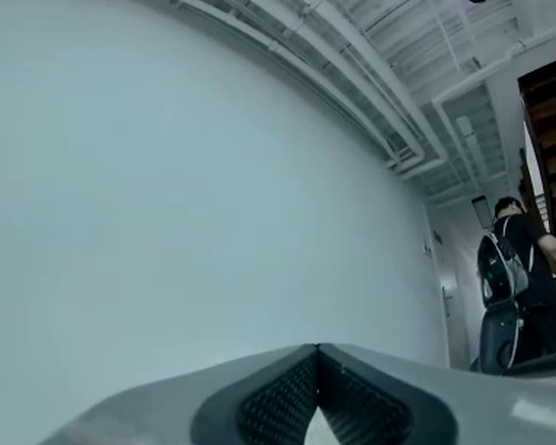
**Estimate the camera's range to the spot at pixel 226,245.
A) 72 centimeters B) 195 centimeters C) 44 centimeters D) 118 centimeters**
A

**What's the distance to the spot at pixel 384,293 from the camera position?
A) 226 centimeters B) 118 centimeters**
B

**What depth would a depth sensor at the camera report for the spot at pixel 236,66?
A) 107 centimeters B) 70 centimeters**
A

